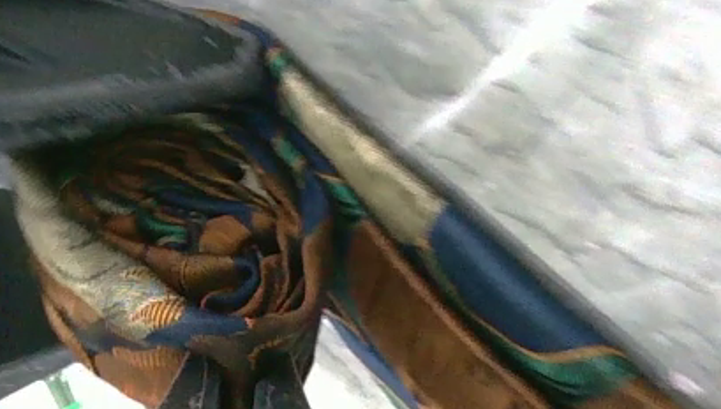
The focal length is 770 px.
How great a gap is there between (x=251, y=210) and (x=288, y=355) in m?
0.027

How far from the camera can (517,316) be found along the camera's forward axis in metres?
0.118

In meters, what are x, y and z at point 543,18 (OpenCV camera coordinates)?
(0.021, -0.022, 0.096)

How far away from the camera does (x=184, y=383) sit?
4.52 inches

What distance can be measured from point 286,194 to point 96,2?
0.161ft

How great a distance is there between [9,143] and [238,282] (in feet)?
0.146

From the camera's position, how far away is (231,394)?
11.9cm

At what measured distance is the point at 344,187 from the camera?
139mm

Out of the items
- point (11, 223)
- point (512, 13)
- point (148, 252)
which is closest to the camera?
point (512, 13)

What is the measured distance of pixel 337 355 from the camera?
193 mm

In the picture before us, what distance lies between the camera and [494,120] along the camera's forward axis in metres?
0.111

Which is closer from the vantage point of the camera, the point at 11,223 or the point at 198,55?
the point at 198,55

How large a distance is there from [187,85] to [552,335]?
71 mm

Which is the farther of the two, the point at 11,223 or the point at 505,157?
the point at 11,223

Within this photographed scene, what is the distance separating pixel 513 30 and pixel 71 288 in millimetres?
83

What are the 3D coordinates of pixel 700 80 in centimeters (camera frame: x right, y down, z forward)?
(3.5, -1.3, 8.5)

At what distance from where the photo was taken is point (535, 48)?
99 millimetres

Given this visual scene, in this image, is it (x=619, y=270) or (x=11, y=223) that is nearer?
(x=619, y=270)

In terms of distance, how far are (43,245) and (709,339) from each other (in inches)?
4.17

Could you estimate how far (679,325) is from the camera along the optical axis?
0.333 ft

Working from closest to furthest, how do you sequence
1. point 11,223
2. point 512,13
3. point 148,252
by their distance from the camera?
point 512,13 < point 148,252 < point 11,223

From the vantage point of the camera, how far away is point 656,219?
0.097 meters

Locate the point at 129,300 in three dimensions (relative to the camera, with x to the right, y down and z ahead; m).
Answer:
(-0.039, 0.016, 0.125)
